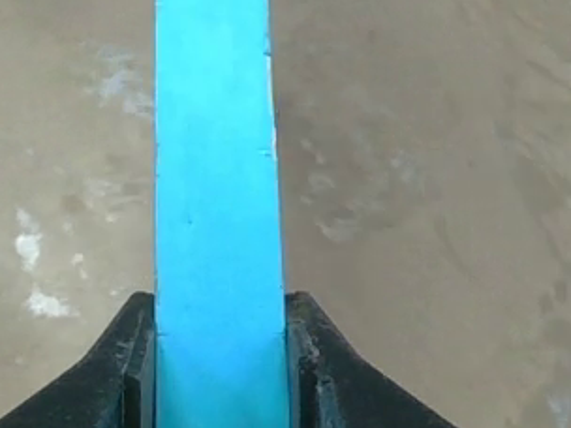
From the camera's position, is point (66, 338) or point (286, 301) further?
point (66, 338)

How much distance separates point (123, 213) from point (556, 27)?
31.0cm

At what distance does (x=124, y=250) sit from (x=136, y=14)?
0.161m

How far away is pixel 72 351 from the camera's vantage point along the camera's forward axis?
451 millimetres

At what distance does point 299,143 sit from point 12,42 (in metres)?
0.195

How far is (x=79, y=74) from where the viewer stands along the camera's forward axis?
510mm

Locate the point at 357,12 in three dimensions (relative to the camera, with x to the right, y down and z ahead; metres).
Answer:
(0.046, -0.133, 0.542)

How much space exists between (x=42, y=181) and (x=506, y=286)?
11.12 inches

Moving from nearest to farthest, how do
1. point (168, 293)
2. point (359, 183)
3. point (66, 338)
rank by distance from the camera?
point (168, 293) → point (66, 338) → point (359, 183)

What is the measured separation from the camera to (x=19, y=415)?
8.6cm

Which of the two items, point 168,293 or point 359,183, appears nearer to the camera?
point 168,293

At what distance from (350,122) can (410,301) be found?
11.8cm

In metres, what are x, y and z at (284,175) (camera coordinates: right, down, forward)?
(-0.002, -0.023, 0.499)

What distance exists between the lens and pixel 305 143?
1.664 ft

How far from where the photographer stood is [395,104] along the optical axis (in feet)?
1.713

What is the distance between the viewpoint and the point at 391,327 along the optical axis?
47.3cm

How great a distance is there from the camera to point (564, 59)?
21.41 inches

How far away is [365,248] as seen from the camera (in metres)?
0.488

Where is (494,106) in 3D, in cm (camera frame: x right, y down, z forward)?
(13.2, -6.8, 52.8)

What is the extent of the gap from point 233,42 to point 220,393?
62 millimetres

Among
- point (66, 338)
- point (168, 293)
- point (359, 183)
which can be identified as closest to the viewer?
point (168, 293)

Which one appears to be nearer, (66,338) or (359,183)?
(66,338)

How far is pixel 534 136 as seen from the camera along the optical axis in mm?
523
